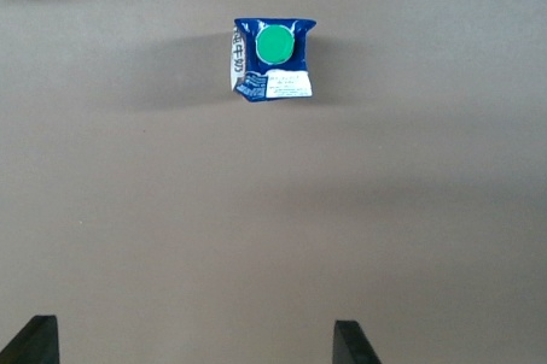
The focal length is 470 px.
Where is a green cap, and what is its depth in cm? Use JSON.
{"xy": [274, 43], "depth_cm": 39.0}
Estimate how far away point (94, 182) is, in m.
0.625
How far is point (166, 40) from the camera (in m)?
0.584
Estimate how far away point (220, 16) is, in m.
0.577
